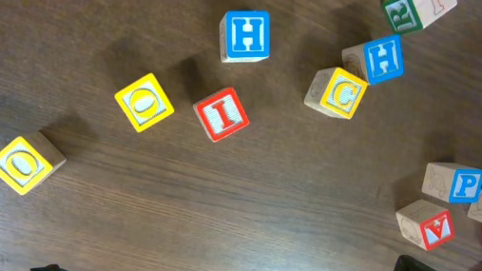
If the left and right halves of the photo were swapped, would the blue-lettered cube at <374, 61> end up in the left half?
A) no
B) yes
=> B
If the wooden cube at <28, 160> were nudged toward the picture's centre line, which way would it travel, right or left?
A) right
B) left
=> A
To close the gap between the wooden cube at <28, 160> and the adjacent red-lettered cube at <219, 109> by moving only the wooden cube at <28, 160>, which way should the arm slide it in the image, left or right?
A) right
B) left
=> A
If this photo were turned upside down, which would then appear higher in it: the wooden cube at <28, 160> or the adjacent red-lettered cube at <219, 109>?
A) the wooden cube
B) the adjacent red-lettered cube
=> A
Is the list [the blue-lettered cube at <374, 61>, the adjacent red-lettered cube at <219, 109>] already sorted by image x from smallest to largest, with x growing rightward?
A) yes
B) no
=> B
